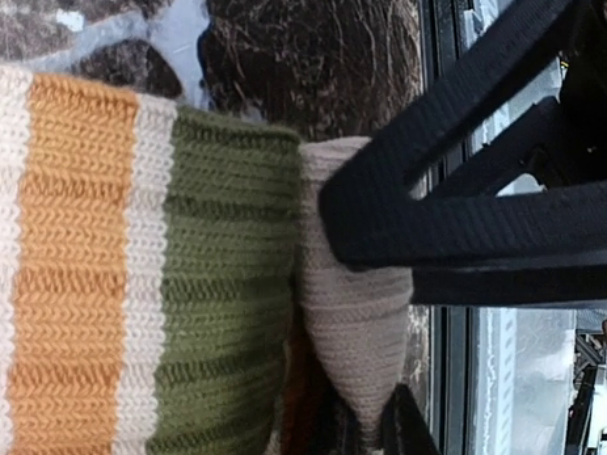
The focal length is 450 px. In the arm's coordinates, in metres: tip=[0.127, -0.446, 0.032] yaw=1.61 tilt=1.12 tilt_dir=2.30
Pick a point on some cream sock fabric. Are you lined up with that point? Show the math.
Cream sock fabric: at (354, 311)
Spot straight below the gripper: (305, 387)
Error right in the picture ≈ -0.015 m (measured in the arm's xy plane; from this camera angle, the point appears right of the landing spot)
Error up in the picture ≈ 0.023 m
Picture right, in the arm's axes = (cos(yaw), sin(yaw)) = (cos(1.61), sin(1.61)) = (-0.039, 0.999)
Picture up, in the arm's axes = (-sin(yaw), cos(yaw)) = (-0.999, -0.039)
Move = error right · picture right + error up · picture up = -0.015 · (-0.039, 0.999) + 0.023 · (-0.999, -0.039) = (-0.022, -0.016) m
Goal = tip + move = (0.127, -0.446) + (-0.022, -0.016) = (0.105, -0.462) m
Distance to move = √((-0.022)² + (-0.016)²) = 0.027 m
Lined up (within 0.02 m)? 0.027 ≥ 0.02, so no
